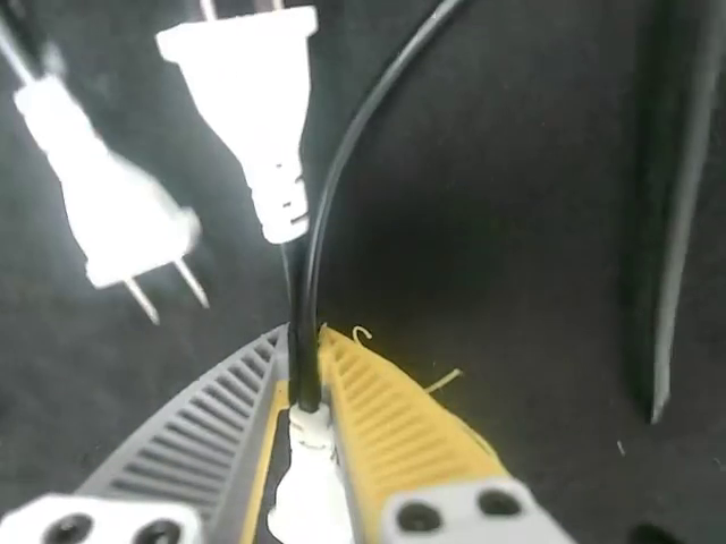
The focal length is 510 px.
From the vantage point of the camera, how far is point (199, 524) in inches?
2.76

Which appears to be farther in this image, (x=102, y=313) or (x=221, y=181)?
(x=102, y=313)

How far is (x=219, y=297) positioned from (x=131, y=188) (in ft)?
0.113

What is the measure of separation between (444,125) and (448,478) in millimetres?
66

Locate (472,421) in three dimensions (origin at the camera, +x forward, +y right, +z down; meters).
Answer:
(0.151, 0.036, 0.046)

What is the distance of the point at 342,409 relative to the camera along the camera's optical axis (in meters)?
0.102

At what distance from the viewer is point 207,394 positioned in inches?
3.93

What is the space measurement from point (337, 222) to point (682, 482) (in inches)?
5.58

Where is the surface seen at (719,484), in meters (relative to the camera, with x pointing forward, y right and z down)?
(0.162, 0.117, 0.070)

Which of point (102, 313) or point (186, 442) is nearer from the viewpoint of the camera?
point (186, 442)

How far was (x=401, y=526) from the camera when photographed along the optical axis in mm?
73

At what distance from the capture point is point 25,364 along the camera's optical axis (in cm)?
14.1

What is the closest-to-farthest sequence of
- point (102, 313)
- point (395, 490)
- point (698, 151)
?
point (395, 490), point (698, 151), point (102, 313)

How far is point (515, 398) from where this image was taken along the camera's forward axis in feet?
0.477

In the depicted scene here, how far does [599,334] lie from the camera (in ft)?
0.433

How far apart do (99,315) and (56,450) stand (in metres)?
0.060

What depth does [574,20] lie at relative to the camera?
0.093m
